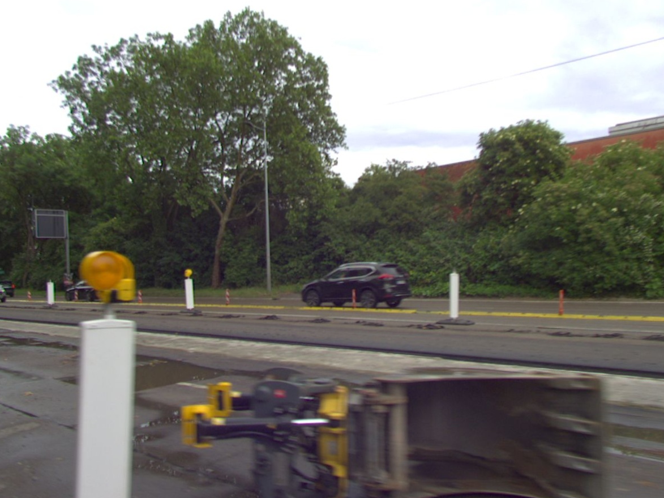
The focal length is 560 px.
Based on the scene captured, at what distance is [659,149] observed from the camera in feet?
84.6

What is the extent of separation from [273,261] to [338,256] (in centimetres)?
531

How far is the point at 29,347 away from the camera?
43.0 ft

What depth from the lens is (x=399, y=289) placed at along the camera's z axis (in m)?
19.8

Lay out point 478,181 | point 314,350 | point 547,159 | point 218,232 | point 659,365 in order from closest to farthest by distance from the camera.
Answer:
point 659,365 → point 314,350 → point 547,159 → point 478,181 → point 218,232

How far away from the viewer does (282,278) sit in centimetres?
3406

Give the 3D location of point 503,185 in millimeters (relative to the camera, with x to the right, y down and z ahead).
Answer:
(8058, -2899, 27165)

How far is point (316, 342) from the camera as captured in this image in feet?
37.9

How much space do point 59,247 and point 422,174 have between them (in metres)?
38.9

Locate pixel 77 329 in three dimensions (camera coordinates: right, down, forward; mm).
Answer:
(-8084, 2491, 17469)

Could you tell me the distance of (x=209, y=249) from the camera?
40.7 m

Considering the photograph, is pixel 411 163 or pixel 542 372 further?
pixel 411 163

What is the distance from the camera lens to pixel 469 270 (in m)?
27.5

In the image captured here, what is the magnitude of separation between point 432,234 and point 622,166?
10004 millimetres

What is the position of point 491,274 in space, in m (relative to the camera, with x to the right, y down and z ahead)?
(7.37, 1.15, 26.53)

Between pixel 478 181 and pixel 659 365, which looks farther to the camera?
pixel 478 181

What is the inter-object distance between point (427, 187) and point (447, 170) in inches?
165

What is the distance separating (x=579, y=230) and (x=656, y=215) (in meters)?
2.59

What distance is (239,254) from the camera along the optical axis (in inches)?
1434

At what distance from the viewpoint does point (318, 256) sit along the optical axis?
108 ft

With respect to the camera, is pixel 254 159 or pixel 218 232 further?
pixel 218 232

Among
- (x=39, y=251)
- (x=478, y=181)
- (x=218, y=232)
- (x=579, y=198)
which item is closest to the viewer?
(x=579, y=198)

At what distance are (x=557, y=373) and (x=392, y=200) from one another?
23182mm
